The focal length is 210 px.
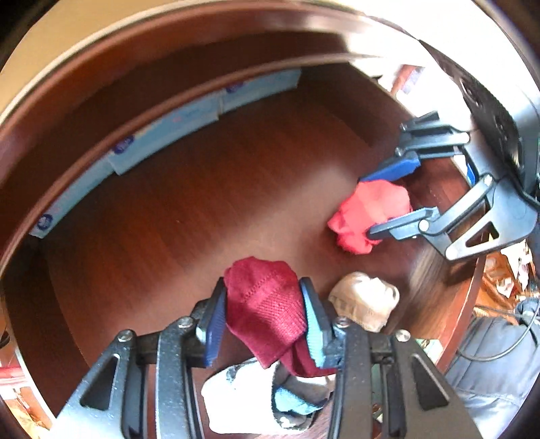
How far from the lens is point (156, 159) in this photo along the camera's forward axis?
23.4cm

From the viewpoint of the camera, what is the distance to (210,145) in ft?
0.81

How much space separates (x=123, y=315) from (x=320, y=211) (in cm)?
25.3

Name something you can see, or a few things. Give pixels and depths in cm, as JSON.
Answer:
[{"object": "drawer", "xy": [209, 189], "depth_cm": 22.7}]

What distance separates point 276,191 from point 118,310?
0.23 meters

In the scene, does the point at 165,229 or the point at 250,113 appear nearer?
the point at 165,229

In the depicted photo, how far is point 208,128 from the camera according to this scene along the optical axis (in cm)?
25.6

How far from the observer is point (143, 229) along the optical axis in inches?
8.07

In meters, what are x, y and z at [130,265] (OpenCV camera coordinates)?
(-0.147, 0.038, 0.191)

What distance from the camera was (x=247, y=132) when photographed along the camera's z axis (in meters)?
0.26

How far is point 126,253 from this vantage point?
0.638ft

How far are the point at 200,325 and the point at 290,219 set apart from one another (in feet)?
0.55

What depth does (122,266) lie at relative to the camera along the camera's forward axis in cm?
18.9

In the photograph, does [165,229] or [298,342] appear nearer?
[298,342]

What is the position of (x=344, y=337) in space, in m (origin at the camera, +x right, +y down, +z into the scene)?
(0.032, 0.042, 0.069)

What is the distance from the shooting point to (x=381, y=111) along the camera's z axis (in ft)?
0.70

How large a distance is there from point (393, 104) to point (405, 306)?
261 mm

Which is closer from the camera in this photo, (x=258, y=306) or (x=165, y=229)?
(x=258, y=306)
